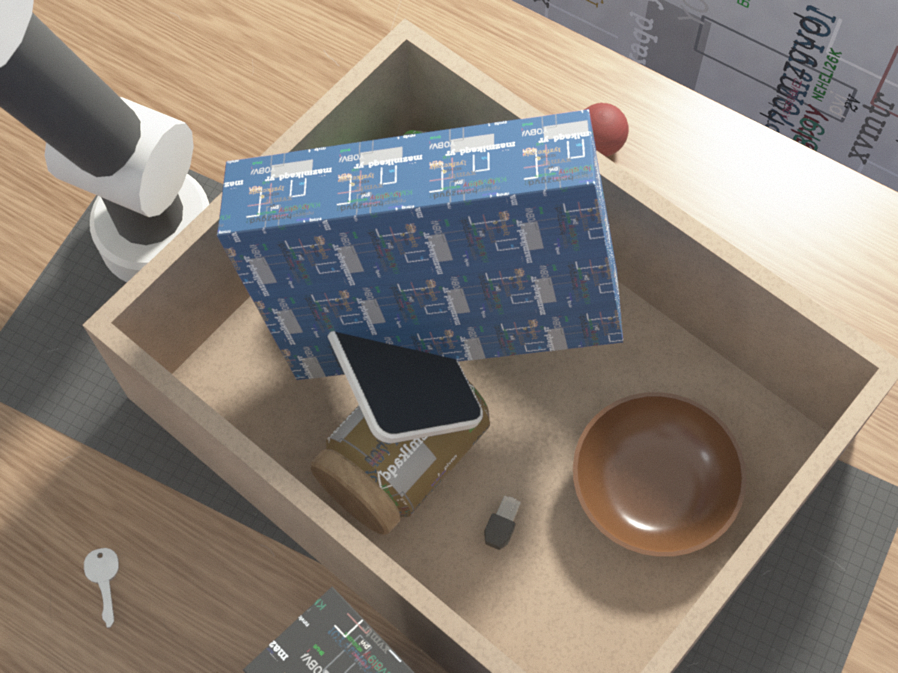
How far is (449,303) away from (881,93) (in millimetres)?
617

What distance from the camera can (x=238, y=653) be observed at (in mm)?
871

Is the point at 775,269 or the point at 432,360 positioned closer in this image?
the point at 432,360

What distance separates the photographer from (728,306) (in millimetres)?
887

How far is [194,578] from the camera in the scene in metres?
0.892

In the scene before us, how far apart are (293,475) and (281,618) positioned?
9.6cm

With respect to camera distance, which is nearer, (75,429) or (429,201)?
(429,201)

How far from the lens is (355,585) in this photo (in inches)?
33.93

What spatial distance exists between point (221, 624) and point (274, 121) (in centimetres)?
38.4

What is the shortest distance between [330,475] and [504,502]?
0.402 ft

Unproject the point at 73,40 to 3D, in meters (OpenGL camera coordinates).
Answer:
(-0.295, 0.233, -1.072)

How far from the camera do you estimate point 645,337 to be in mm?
953

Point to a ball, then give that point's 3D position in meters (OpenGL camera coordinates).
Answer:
(608,128), at (0.115, 0.151, -0.985)

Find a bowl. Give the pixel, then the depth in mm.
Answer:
[659,474], 907 mm

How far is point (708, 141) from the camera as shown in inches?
40.27

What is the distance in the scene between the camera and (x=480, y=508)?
904 millimetres

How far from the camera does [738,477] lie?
88.3cm

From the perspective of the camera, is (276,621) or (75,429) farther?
(75,429)

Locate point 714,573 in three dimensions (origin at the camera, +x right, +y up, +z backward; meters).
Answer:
(0.172, -0.154, -0.883)
